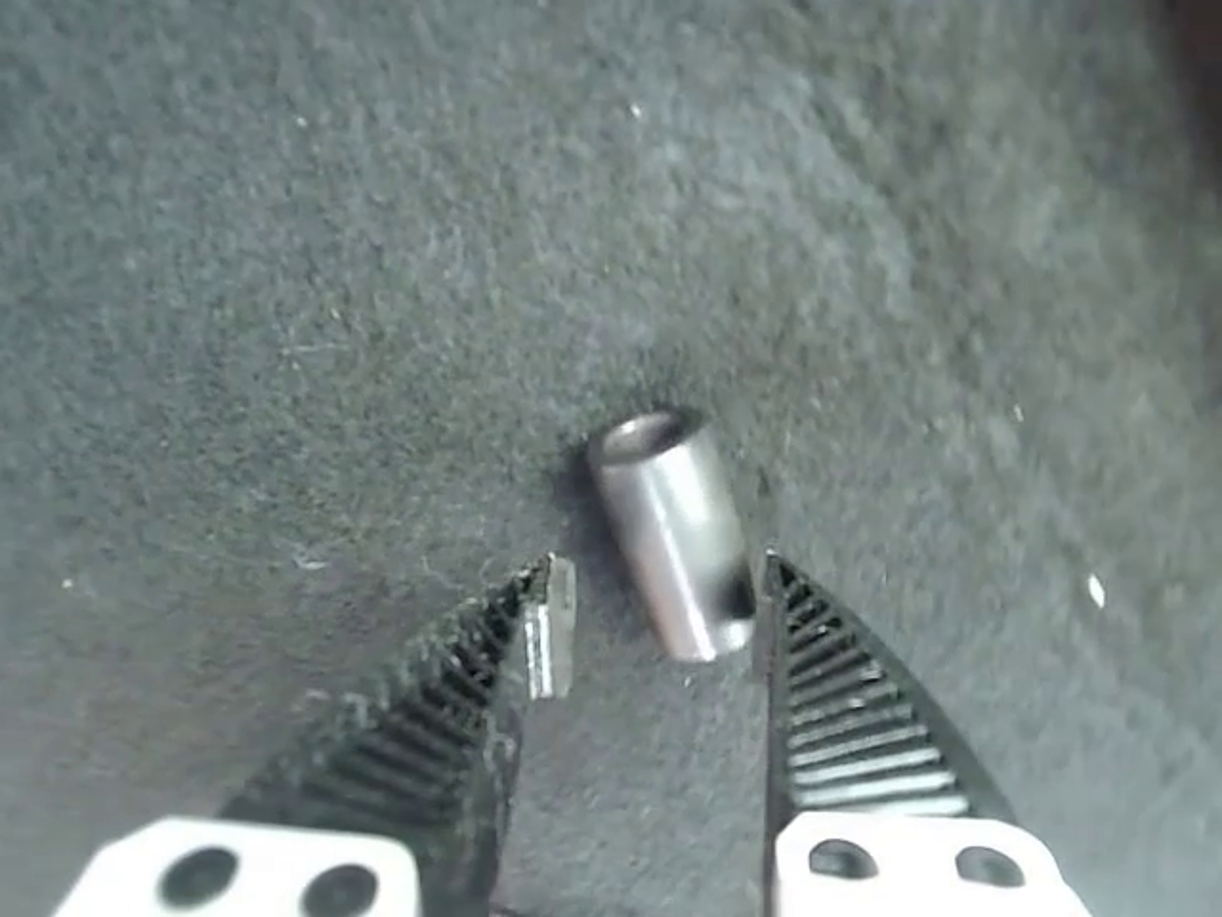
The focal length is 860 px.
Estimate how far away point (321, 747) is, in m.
0.093
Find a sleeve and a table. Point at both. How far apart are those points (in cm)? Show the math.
Sleeve: pixel (673, 533), depth ≈ 11.9 cm
Table: pixel (289, 230), depth ≈ 12.0 cm
Offset across the image ≈ 6.8 cm
Depth offset = 12.0 - 11.9 = 0.1 cm
Straight-line distance = √(offset across the image² + depth offset²) = √(6.8² + 0.1²) = 6.8 cm
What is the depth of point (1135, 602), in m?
0.148
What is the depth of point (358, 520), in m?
0.140
